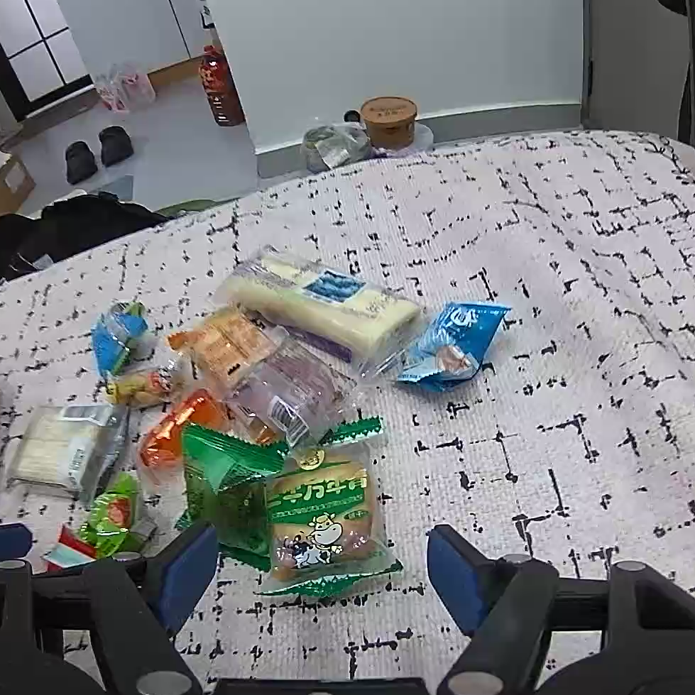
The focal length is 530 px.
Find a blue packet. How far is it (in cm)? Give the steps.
Location: (450, 349)
Opposite edges: (428, 388), (471, 302)
Span in the image = √((471 - 428)² + (388 - 302)²) = 96 px
Physical span ≈ 4.8 cm
Depth = focal length · physical span / span in the image = 530 · 4.8 / 96 = 26.5 cm
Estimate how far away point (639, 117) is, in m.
0.946
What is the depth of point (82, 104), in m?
2.286
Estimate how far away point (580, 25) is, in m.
0.988
